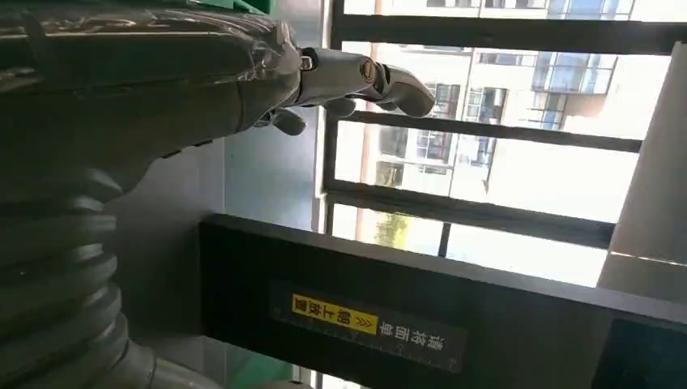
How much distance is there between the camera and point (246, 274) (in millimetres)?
367

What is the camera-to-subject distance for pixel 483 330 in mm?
291

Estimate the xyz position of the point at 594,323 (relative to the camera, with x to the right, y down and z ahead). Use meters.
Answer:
(0.185, 0.094, 0.262)

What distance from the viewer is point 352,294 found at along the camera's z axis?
0.329 metres

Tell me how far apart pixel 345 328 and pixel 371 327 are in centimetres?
2.7

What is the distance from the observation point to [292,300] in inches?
13.87

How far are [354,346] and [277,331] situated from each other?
0.085m

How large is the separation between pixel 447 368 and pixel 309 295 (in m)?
0.143

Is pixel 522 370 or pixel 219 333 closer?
pixel 522 370

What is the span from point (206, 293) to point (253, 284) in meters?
0.065

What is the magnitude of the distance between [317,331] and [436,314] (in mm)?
121

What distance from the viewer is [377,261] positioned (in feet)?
1.036

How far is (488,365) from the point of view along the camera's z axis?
294 mm

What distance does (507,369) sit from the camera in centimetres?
28.9

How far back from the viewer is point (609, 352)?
0.261 m

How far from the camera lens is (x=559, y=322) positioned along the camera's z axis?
270mm

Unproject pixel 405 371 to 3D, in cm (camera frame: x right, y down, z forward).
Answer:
(5.0, 15.9, 32.1)

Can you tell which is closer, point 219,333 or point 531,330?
point 531,330

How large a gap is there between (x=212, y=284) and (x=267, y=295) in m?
0.070

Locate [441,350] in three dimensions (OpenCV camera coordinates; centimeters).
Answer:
(8.0, 13.3, 30.6)
